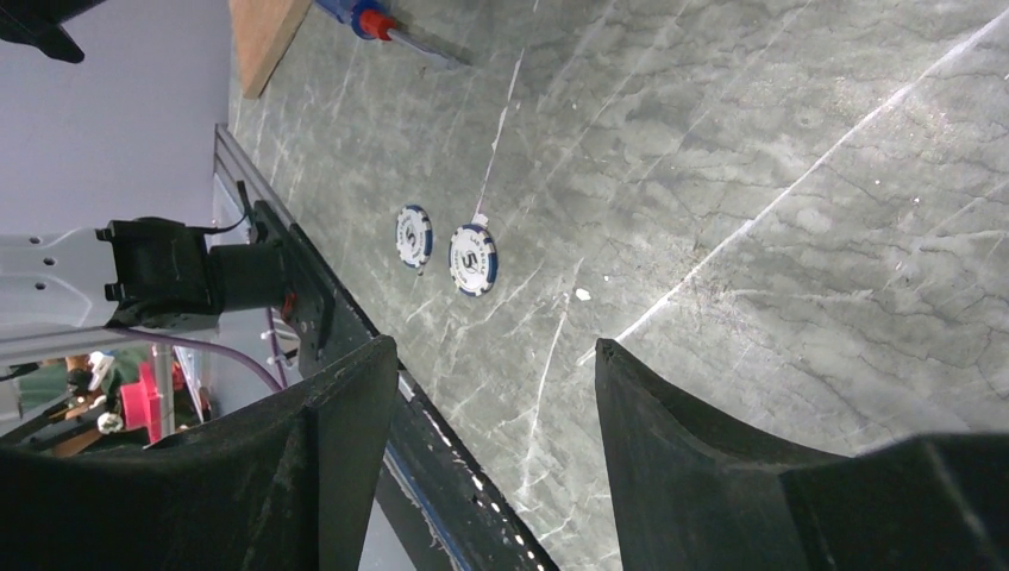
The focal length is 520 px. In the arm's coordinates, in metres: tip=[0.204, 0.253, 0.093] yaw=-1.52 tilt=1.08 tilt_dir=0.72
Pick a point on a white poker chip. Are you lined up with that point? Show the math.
White poker chip: at (471, 249)
Spot straight below the gripper: (660, 316)
Error right in the image ≈ -0.116 m
Error up in the image ≈ 0.023 m
Image right, in the arm's axes = (cos(yaw), sin(yaw)) = (cos(-1.52), sin(-1.52)) = (0.051, -0.999)
Image up, in the arm's axes = (-sin(yaw), cos(yaw)) = (0.999, 0.051)
Move = error right × image right + error up × image up = -0.116 × (0.051, -0.999) + 0.023 × (0.999, 0.051) = (0.017, 0.117) m
New position = tip + move = (0.204, 0.253) + (0.017, 0.117) = (0.221, 0.370) m
Length of the move = √(0.017² + 0.117²) = 0.118 m
Lined up (within 0.02 m)? 0.118 ≥ 0.02, so no
